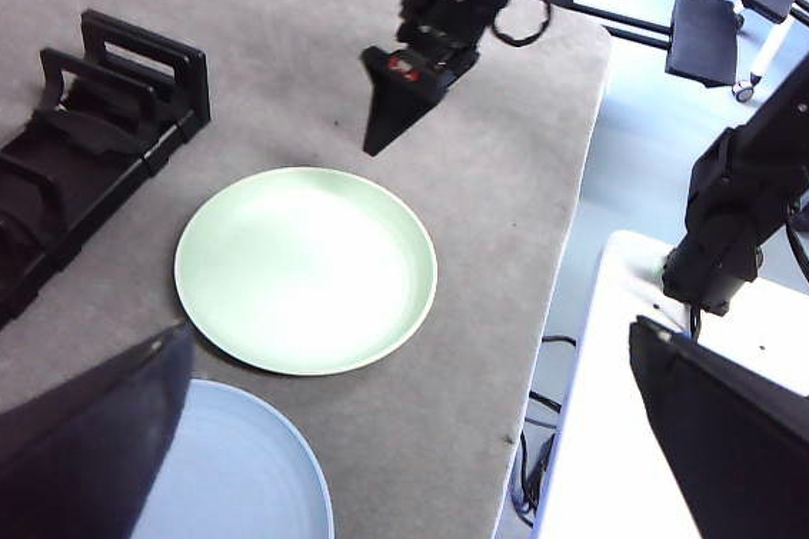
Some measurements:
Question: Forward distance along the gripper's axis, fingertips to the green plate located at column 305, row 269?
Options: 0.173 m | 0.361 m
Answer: 0.361 m

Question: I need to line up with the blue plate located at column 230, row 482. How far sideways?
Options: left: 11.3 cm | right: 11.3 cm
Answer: left: 11.3 cm

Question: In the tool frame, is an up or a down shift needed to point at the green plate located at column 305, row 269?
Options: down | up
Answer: down

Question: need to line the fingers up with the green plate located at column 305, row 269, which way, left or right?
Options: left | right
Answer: left

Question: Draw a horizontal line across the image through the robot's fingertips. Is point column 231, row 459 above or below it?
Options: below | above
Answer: below

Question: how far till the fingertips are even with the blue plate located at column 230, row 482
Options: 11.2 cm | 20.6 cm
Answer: 20.6 cm

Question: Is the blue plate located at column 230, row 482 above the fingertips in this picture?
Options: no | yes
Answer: no

